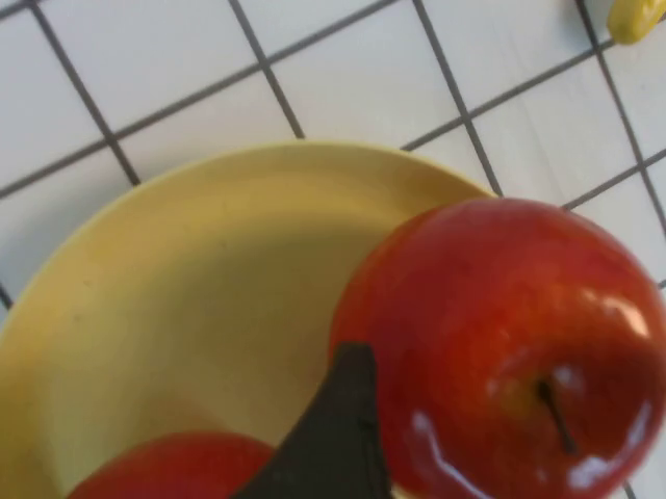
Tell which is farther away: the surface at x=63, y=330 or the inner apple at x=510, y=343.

The surface at x=63, y=330

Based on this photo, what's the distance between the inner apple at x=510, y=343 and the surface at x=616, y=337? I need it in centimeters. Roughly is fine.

Roughly 2 centimeters

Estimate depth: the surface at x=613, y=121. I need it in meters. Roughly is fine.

Roughly 0.21 meters

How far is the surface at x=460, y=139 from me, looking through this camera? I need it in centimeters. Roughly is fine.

Roughly 20 centimeters

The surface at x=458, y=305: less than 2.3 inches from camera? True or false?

False

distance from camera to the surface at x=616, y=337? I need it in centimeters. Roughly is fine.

Roughly 12 centimeters

